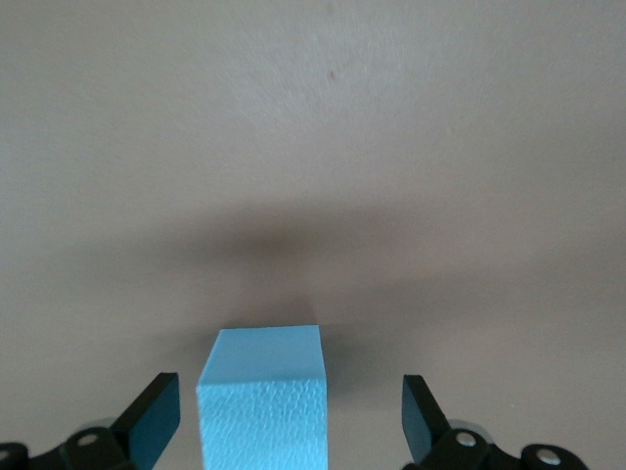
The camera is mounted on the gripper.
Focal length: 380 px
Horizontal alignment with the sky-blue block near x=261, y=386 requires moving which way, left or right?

left

